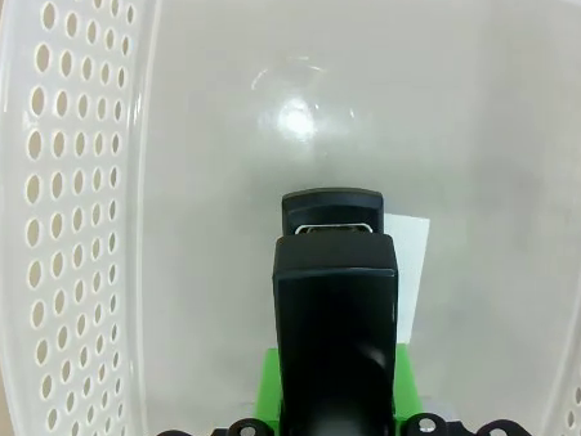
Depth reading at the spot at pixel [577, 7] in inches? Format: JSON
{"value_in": 5.9}
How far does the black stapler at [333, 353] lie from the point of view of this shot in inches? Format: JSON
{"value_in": 4.1}
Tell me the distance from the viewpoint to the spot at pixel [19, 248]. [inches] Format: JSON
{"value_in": 4.5}
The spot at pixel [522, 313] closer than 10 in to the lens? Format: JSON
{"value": true}
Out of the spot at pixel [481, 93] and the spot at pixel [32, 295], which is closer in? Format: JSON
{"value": "spot at pixel [32, 295]"}
